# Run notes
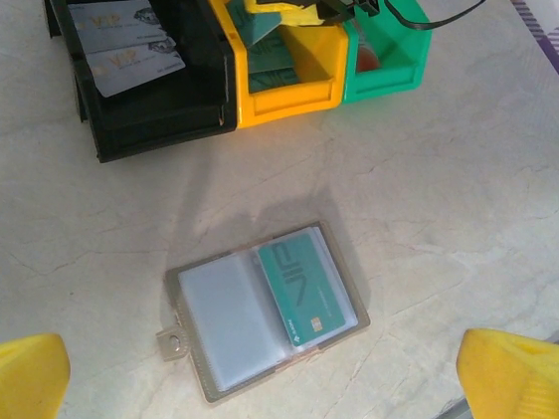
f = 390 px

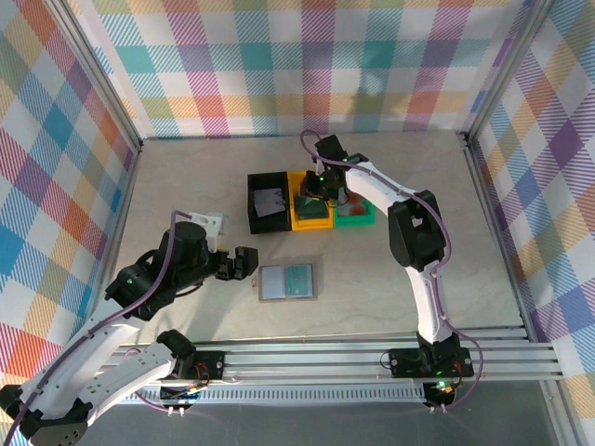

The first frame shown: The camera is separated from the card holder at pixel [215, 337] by 304 millimetres.
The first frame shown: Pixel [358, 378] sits 340 millimetres from the camera.
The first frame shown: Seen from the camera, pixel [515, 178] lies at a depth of 513 millimetres.
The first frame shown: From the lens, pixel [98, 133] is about 277 millimetres away.
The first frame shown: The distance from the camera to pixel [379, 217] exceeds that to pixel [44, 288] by 136 millimetres.
